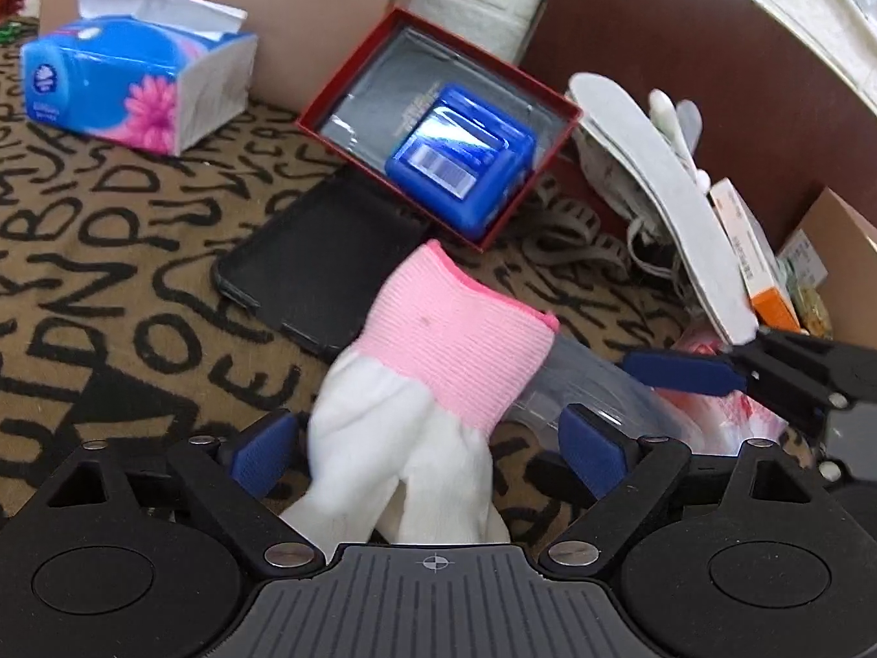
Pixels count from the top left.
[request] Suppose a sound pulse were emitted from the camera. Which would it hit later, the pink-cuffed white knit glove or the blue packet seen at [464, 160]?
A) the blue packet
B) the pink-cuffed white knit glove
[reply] A)
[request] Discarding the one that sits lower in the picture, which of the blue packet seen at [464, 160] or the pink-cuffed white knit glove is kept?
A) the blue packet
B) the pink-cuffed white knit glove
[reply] A)
